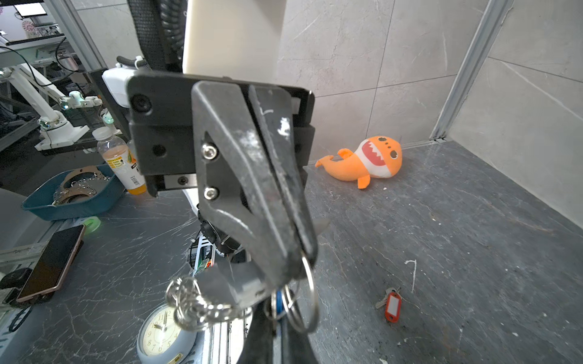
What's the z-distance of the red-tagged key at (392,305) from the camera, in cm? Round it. 36 cm
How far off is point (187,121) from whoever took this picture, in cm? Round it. 10 cm
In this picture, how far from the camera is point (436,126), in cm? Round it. 76 cm
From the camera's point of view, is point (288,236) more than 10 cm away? no
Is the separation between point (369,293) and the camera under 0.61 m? yes
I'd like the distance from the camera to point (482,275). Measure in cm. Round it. 39 cm
